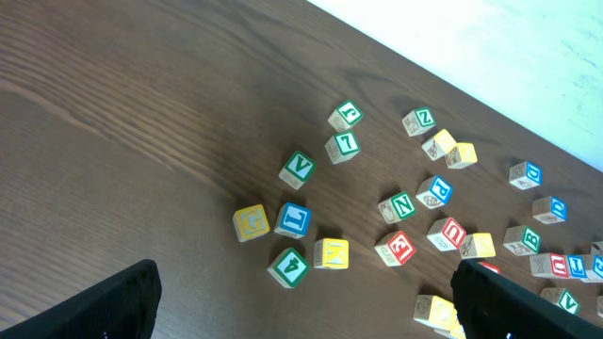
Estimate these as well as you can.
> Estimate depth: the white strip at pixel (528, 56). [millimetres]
about 447 mm
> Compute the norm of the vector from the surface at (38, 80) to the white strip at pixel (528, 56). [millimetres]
about 637 mm
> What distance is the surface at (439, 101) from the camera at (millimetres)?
about 508 mm
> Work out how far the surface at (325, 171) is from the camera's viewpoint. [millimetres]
about 399 mm
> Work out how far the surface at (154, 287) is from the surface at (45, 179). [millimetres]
about 299 mm
